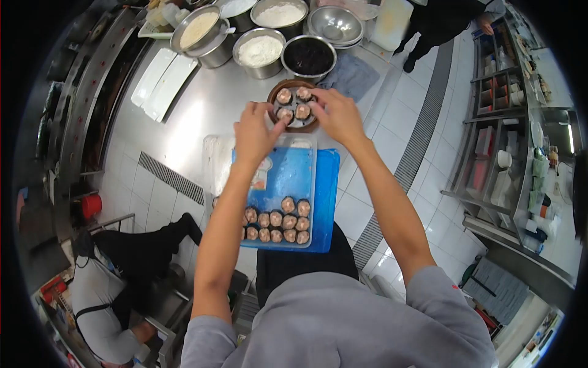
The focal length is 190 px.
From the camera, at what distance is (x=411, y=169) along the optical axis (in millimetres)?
1324

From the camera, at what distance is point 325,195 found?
51.5 centimetres

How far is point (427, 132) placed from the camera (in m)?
1.303

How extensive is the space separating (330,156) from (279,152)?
0.137 m

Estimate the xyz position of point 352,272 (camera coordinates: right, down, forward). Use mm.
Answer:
(160, 228, 523)

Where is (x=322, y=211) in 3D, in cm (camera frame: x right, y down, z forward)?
(6.2, 4.1, 52.4)

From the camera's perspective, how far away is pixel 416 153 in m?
1.315

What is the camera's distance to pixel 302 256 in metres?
0.600

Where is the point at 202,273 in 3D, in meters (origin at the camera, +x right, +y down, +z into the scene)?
(-0.171, 0.134, 0.278)

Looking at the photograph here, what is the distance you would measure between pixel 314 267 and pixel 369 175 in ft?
1.125

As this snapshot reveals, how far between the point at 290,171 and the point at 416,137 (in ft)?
4.396

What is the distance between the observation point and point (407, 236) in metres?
0.296

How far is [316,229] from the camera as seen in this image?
1.758ft

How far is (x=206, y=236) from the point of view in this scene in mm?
306

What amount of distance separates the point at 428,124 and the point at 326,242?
1.483m

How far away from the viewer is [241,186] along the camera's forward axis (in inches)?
12.91

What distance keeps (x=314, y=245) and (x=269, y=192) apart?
204 mm

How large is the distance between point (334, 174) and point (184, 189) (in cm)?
128.7
